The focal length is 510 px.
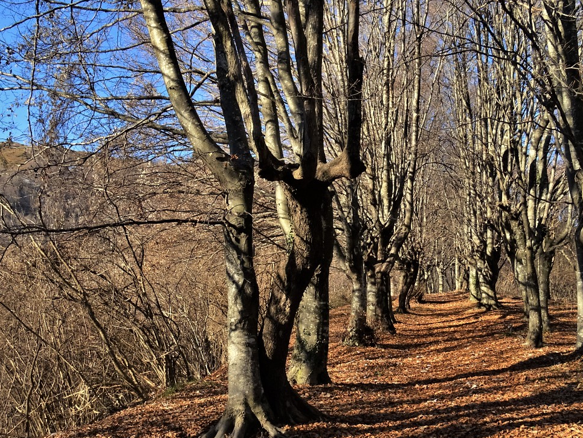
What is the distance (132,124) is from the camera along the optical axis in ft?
22.3

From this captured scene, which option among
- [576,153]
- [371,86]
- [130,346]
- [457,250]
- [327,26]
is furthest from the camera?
[457,250]

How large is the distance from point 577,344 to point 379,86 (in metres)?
6.67

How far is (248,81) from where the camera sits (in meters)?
5.17

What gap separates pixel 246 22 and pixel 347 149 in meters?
2.33

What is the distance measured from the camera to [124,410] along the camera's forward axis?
21.7ft

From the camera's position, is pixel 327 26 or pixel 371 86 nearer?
pixel 327 26

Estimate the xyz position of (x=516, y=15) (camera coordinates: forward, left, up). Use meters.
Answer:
(8.71, -3.87, 3.49)

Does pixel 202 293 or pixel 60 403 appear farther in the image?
pixel 202 293

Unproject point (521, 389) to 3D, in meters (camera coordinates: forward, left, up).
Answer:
(5.96, -2.76, -2.06)

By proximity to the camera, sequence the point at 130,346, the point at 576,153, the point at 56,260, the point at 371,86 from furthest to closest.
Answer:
1. the point at 371,86
2. the point at 130,346
3. the point at 56,260
4. the point at 576,153

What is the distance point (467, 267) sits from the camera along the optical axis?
91.4 feet

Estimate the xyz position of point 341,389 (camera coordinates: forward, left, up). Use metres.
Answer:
(6.77, -0.68, -2.29)

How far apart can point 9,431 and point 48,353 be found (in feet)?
4.06

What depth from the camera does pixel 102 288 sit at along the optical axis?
750cm

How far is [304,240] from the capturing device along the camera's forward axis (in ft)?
18.3

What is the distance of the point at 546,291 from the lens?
1031cm

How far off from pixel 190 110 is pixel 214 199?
15.4 feet

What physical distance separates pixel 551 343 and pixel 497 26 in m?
6.74

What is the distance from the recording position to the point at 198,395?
6.79 metres

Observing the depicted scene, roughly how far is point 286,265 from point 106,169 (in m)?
2.76

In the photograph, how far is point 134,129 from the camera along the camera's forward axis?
23.5 ft

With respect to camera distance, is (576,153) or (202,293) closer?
(576,153)
